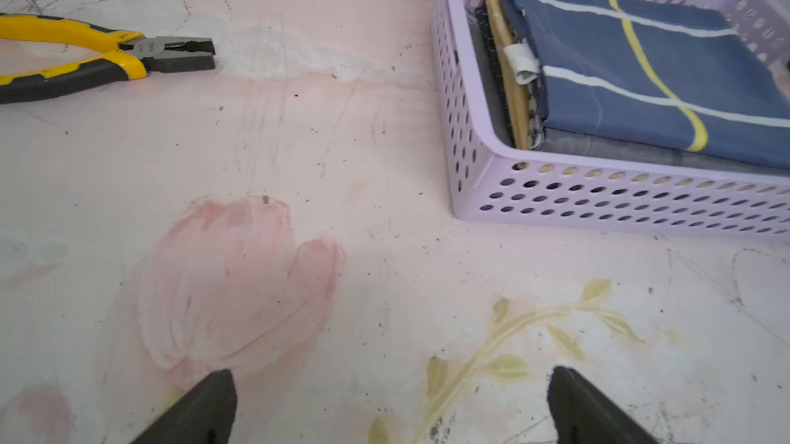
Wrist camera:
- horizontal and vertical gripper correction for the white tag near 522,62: 8.9 cm right, 6.4 cm up.
